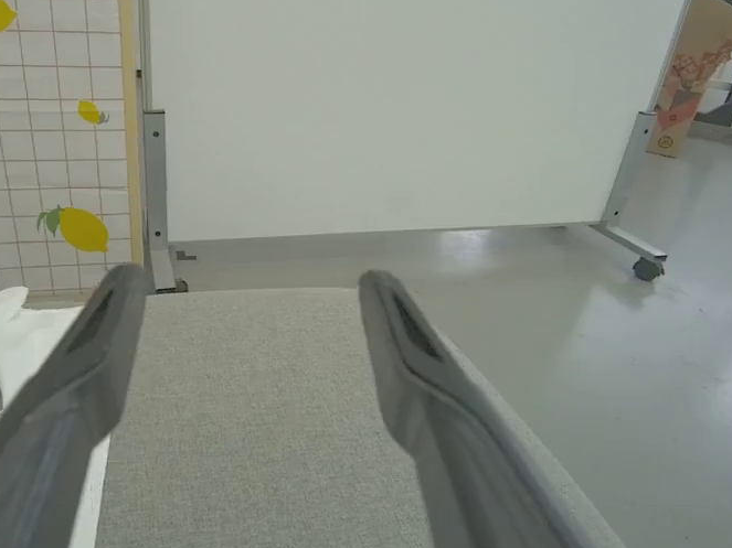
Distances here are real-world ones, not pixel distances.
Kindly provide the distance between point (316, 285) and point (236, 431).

88.7 centimetres.

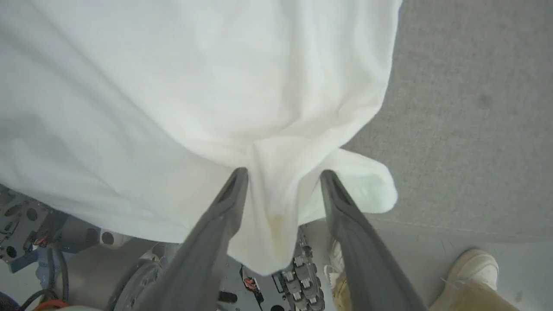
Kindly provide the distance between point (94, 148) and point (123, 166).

2.1 centimetres.

